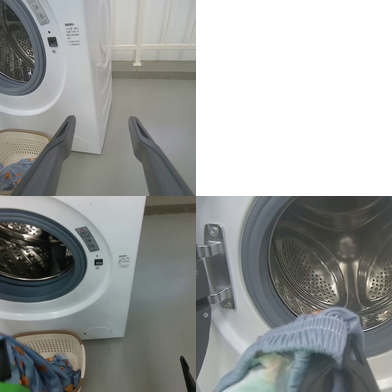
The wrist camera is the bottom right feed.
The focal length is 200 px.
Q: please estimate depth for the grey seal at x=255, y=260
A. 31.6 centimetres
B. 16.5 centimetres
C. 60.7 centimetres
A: A
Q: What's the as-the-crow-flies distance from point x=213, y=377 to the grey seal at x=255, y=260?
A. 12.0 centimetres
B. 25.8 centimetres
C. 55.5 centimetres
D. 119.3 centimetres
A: B
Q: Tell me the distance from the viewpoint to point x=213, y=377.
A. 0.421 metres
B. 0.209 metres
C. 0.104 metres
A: A
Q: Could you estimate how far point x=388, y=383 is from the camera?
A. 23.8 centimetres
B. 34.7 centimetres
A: B
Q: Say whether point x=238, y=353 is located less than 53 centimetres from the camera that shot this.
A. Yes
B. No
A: A
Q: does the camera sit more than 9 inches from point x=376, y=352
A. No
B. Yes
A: B
